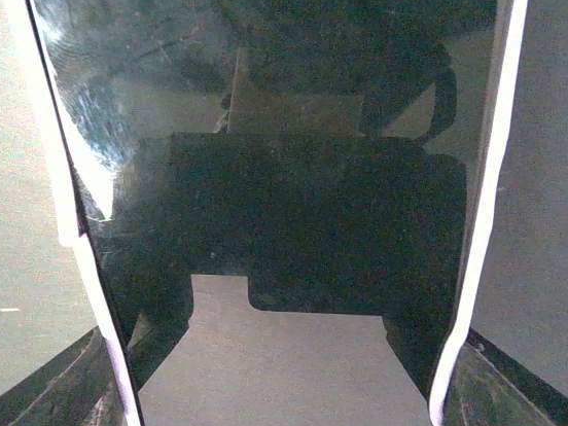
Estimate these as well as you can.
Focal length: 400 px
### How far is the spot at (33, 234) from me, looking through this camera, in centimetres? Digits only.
14.3

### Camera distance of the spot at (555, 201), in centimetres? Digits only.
12.2

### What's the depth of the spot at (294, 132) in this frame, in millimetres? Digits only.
109

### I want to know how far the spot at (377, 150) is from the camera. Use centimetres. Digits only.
11.1

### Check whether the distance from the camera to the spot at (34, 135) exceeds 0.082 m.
Yes

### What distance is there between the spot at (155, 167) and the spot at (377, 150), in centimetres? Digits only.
6.2

